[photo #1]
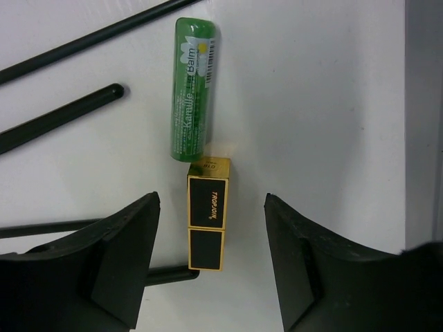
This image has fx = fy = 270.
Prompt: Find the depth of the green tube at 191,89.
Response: Roughly 12.7 cm from the viewpoint.

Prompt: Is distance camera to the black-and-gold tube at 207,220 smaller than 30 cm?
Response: Yes.

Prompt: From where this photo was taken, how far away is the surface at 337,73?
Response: That's 13.6 cm.

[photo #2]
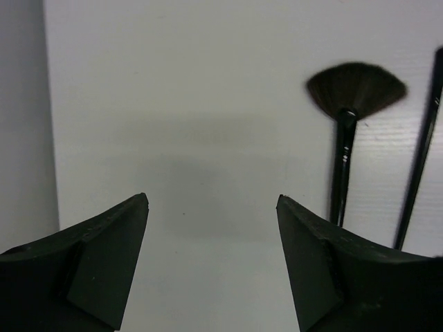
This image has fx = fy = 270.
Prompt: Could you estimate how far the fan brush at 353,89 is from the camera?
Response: Close to 23.3 cm.

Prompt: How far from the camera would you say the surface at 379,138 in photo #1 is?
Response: About 15.2 cm from the camera.

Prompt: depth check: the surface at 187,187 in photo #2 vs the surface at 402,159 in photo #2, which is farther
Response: The surface at 187,187 in photo #2, by depth.

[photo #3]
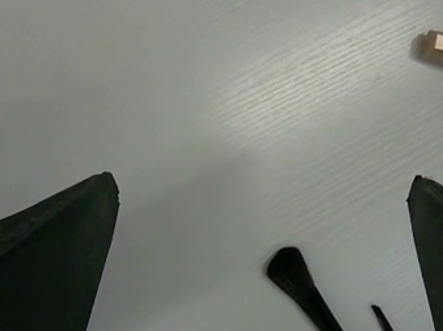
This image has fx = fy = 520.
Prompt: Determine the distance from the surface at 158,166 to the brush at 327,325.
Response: approx 14.6 cm

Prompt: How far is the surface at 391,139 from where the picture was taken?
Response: Its depth is about 32.9 cm.

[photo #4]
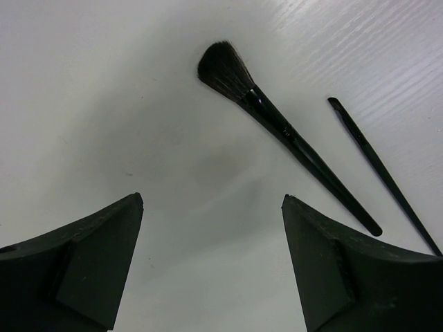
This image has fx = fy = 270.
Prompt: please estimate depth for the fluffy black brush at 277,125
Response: The depth is 16.2 cm.

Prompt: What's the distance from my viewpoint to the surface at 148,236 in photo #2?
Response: Around 31.6 cm.

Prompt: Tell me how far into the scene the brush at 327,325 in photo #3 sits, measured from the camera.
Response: I'd estimate 33.0 cm.

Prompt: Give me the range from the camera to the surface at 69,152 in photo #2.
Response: The depth is 33.7 cm.

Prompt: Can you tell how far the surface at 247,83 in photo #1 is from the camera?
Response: Looks like 14.1 cm.

